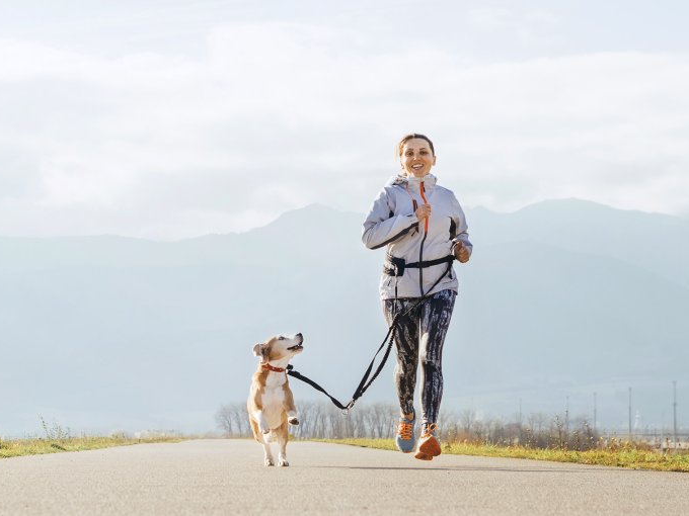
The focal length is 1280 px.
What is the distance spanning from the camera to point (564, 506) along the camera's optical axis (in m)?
7.83

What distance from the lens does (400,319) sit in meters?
11.9

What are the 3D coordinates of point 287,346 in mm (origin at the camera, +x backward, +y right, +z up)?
(-12139, -543, -842)

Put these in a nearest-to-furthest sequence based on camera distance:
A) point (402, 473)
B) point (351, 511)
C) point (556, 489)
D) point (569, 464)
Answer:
point (351, 511) → point (556, 489) → point (402, 473) → point (569, 464)

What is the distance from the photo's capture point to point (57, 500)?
800 cm

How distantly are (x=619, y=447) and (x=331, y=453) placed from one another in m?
3.77

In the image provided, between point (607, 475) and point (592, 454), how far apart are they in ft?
10.5

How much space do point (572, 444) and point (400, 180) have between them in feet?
27.9

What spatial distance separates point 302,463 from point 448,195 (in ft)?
10.6

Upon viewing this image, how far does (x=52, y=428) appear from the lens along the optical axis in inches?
1032

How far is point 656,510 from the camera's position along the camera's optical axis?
7.76m

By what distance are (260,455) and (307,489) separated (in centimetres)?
693

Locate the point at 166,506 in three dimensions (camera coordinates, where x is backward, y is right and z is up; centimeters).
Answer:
(-764, -106, -149)

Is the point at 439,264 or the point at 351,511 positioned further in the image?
the point at 439,264

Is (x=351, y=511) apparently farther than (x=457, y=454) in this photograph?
No

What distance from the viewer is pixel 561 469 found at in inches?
461

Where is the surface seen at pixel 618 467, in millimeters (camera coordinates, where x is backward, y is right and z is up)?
(-12327, 2640, -2025)

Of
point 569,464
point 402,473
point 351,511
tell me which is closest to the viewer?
point 351,511

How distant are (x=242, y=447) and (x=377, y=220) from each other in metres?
11.3

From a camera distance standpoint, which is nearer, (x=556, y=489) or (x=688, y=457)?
(x=556, y=489)

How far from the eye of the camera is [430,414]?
36.9 feet

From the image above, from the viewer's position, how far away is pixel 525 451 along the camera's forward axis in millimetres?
16162

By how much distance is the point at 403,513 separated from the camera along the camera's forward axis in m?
7.25
